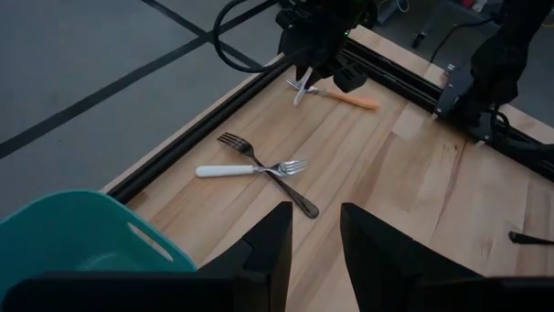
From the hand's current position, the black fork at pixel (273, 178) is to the left.
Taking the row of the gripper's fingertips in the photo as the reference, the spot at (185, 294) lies below it.
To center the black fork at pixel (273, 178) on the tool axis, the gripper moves 4.3 centimetres left and 11.8 centimetres down.
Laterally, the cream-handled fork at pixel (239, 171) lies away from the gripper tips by 9.4 centimetres left.
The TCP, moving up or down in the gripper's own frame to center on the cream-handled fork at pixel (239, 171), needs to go 10.4 centimetres down.
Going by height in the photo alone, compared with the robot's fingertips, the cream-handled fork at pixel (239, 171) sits higher.
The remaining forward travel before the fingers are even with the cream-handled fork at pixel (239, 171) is 32.4 centimetres.
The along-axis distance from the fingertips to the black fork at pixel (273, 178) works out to 32.9 centimetres.
